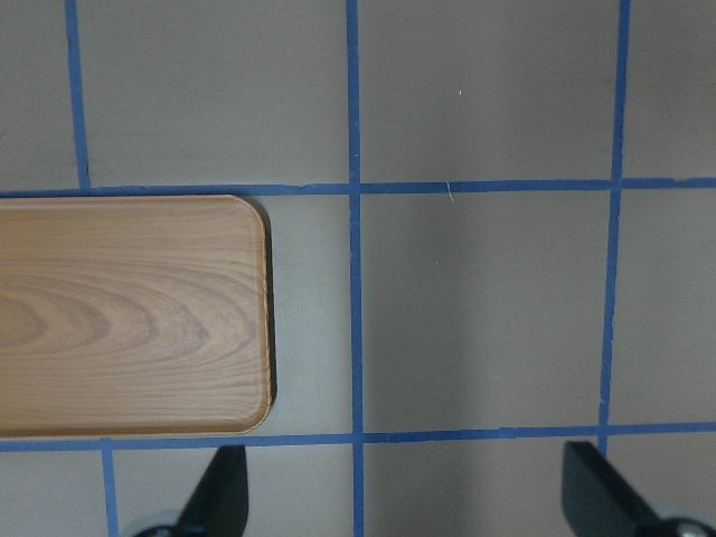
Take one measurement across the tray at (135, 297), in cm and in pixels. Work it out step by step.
Actual size ≈ 22.6 cm
Edges: (132, 197), (136, 434)
Apparent size = sqrt((136 - 132)^2 + (434 - 197)^2) = 237 px
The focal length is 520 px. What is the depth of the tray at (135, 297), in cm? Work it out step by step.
Depth = focal length * actual size / apparent size = 520 * 22.6 / 237 = 49.6 cm
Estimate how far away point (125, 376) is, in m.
0.489
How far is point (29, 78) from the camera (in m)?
0.453
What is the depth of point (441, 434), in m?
0.507
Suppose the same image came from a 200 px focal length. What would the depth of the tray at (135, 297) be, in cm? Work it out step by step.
Depth = focal length * actual size / apparent size = 200 * 22.6 / 237 = 19.1 cm
